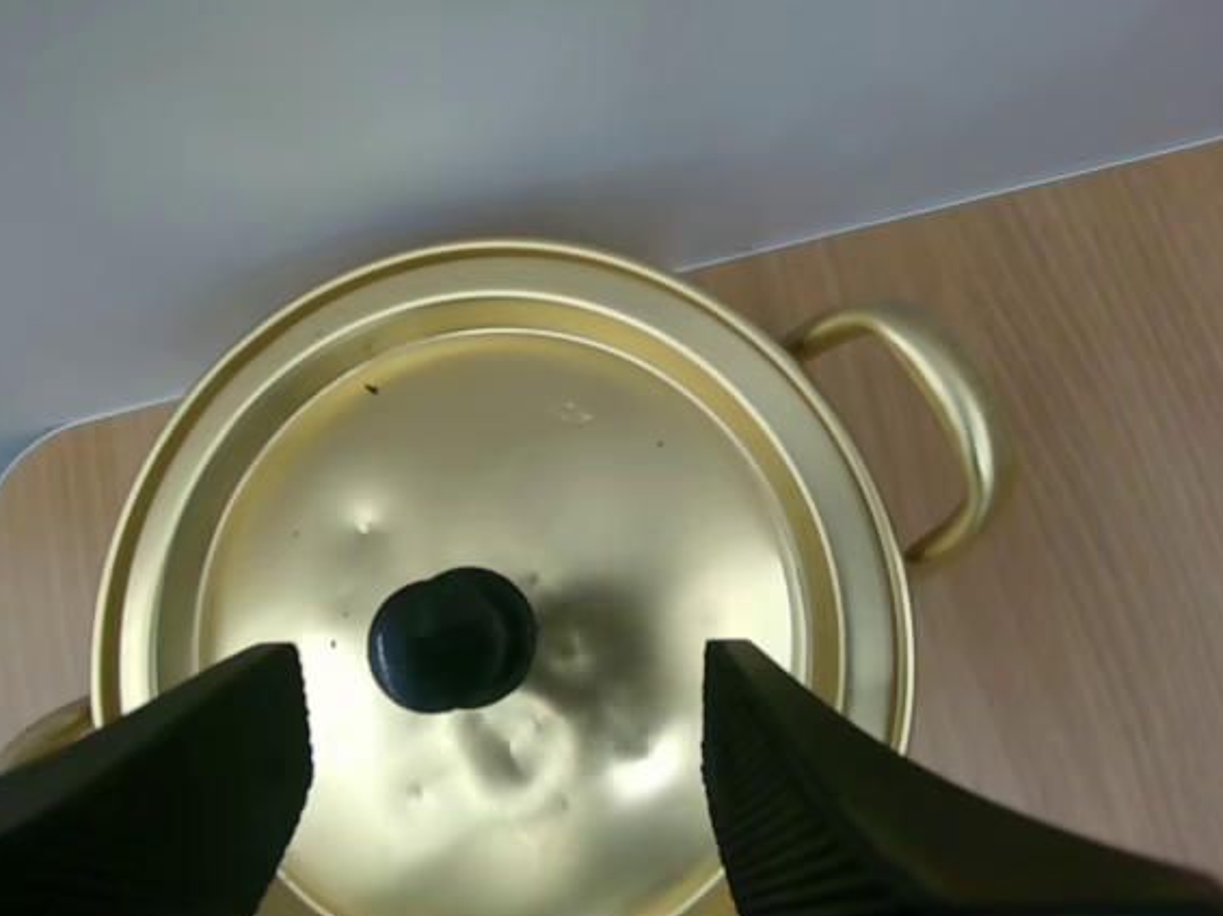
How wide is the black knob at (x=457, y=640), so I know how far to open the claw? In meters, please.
0.033 meters.
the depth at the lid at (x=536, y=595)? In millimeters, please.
171 millimeters.
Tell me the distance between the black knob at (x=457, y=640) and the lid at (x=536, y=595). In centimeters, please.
2.7 centimeters.
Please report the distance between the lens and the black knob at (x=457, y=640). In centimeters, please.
14.7 centimeters.
